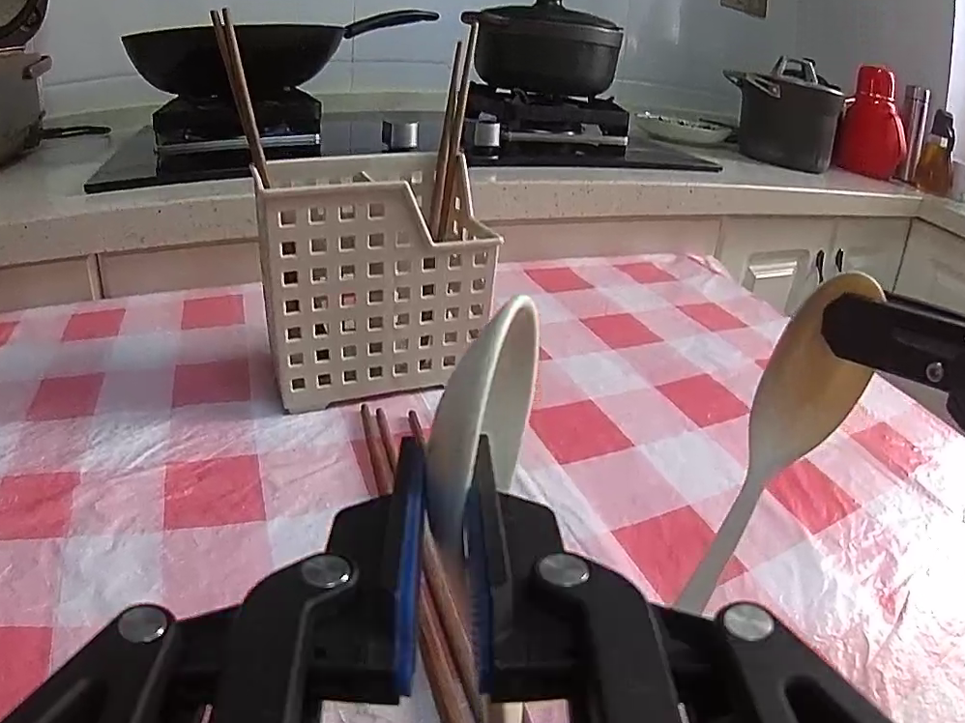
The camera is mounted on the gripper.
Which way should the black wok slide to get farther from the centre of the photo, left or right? left
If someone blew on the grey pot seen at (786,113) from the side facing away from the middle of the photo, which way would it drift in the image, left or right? left
